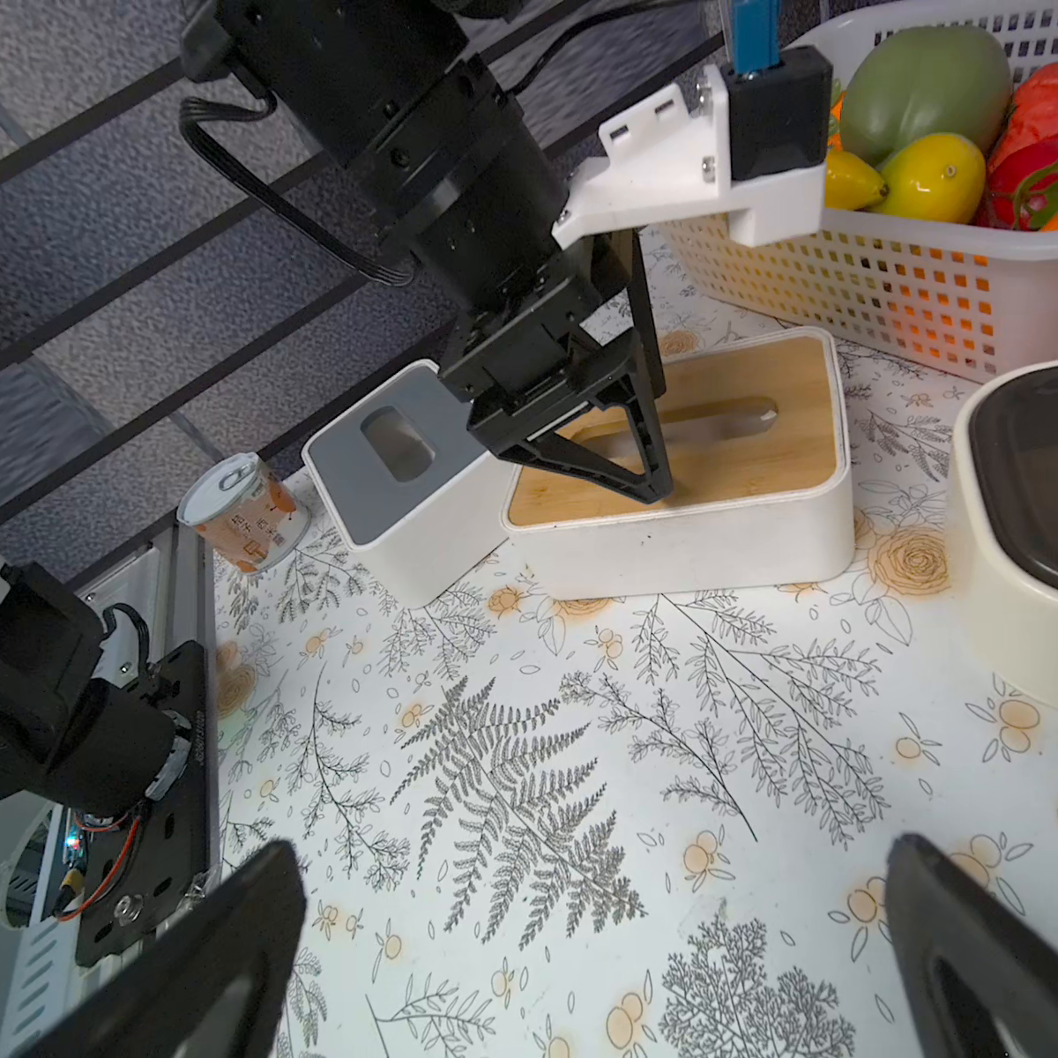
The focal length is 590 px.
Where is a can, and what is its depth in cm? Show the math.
Position in the image: (241, 509)
Edges: (204, 474), (285, 555)
Size in the image = √((285 - 204)² + (555 - 474)²) = 115 px
Actual size ≈ 9.4 cm
Distance from the camera = focal length · actual size / size in the image = 590 · 9.4 / 115 = 48.2 cm
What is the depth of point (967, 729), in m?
0.233
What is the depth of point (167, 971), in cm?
6.9
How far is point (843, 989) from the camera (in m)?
0.199
